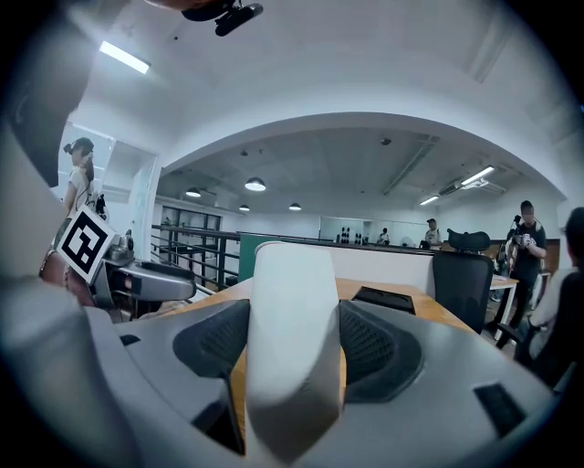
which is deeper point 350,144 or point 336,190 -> It would be point 336,190.
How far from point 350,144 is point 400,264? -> My estimate is 10.4 feet.
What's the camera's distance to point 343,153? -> 10.3 feet or so.
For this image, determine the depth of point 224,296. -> I'd estimate 1.6 feet.
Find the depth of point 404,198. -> About 14.2 feet from the camera.
